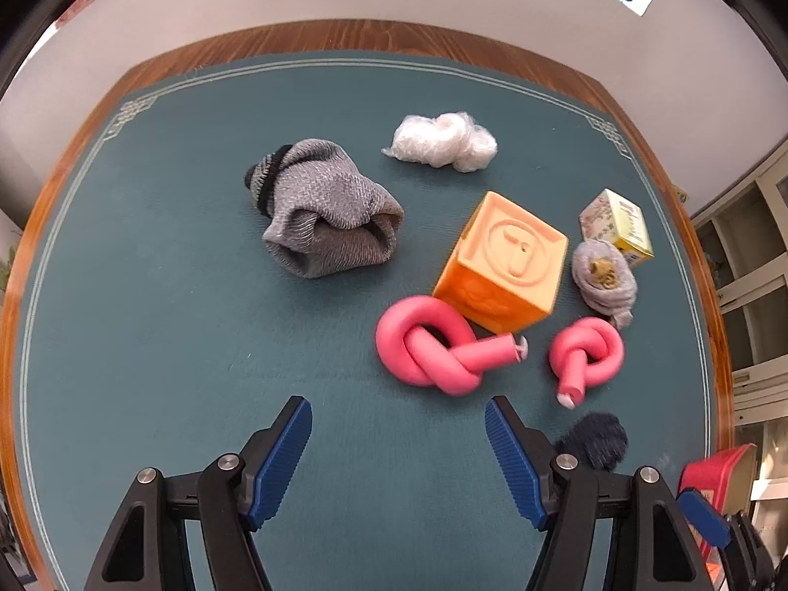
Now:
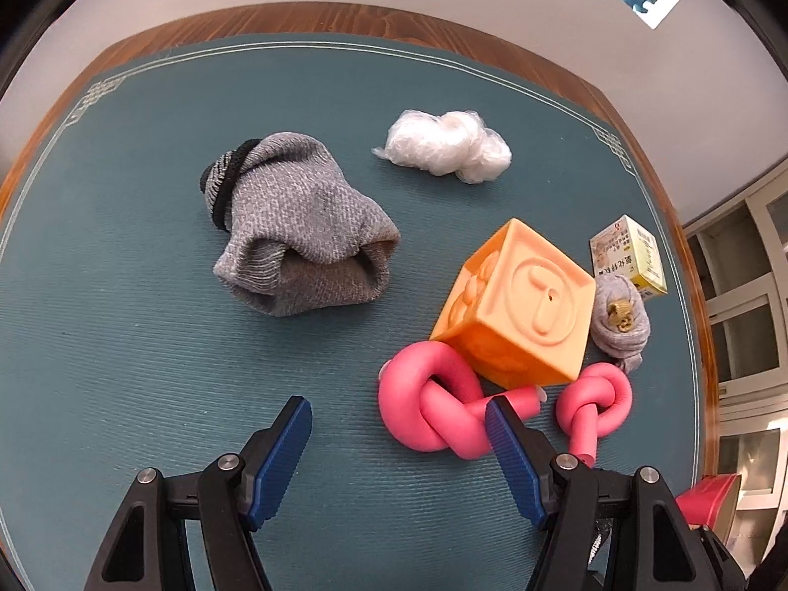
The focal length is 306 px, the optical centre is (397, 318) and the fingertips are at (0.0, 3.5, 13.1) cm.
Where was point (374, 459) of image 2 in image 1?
[381, 392]
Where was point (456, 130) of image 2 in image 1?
[448, 128]
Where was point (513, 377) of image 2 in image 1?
[501, 321]
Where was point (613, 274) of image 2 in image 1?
[598, 240]
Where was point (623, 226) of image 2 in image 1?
[605, 199]
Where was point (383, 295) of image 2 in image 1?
[393, 259]
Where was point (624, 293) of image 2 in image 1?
[605, 254]
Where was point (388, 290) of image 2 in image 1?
[396, 255]
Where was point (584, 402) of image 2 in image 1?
[572, 347]
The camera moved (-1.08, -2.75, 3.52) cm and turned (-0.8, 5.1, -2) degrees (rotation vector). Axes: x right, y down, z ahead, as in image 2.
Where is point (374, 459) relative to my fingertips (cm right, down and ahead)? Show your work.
Same point in image 1: (381, 392)
Lens distortion: too large to triangulate
Depth ~ 13.2 cm
Right of the camera ~ -1.1 cm
Down from the camera ~ 6.6 cm
Offset = (right, down, depth) - fingertips = (-1.1, 6.6, 13.2) - (0.0, 3.5, 13.1) = (-1.1, 3.1, 0.1) cm
If I closed now, would that point be between the fingertips? no
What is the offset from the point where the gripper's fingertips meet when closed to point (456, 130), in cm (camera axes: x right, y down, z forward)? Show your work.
Same point in image 1: (448, 128)
Lens distortion: noticeable, but triangulation still works here
With the camera's turn undone = (448, 128) rotated by (0.8, -5.1, 2) degrees = (427, 126)
Shift in x = 427 - 456 = -29 px
Pixels from centre = 427 - 397 = 30 px
Depth = (focal length * move right - pixels from centre * move ahead) / shift = (306 * (-1.08) - 30 * 3.52) / (-29) = (-330.48 - 105.6) / (-29) = -436.08 / (-29) = 15.0 cm
Right of the camera ~ 3.4 cm
Down from the camera ~ -10.9 cm
Offset = (right, down, depth) - fingertips = (3.4, -10.9, 15.0) - (0.0, 3.5, 13.1) = (3.4, -14.4, 1.9) cm
If I closed now, would that point be between the fingertips? no
